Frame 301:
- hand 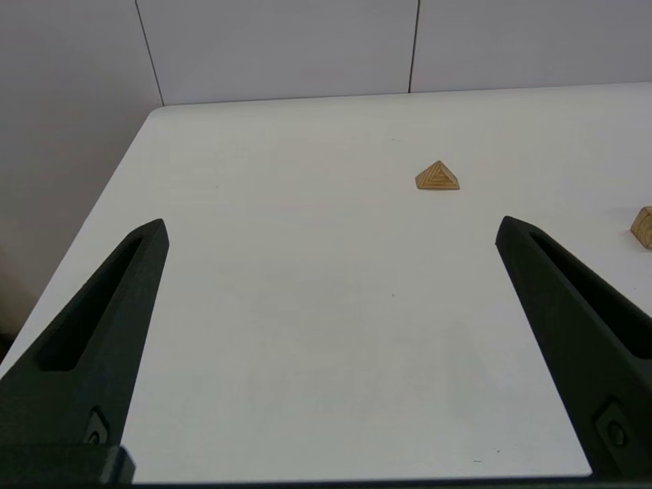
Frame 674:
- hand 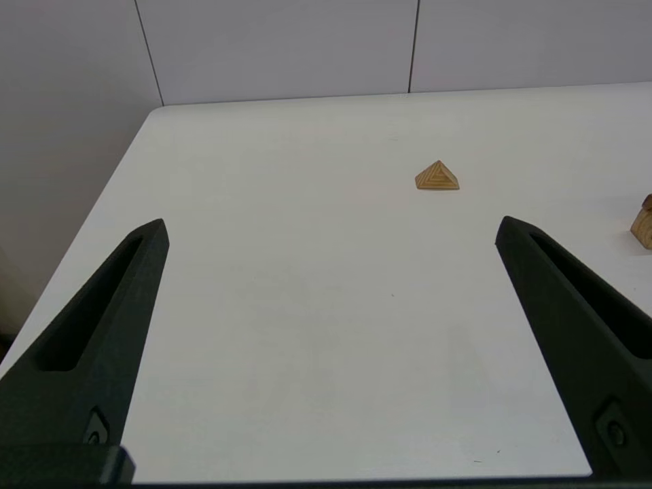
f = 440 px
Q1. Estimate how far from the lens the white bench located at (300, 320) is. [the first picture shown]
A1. 14.4 inches

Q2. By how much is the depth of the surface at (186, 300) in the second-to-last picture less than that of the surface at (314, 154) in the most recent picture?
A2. 7.4 inches

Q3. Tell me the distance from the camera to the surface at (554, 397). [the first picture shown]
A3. 12.2 inches

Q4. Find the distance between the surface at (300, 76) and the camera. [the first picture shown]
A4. 26.9 inches

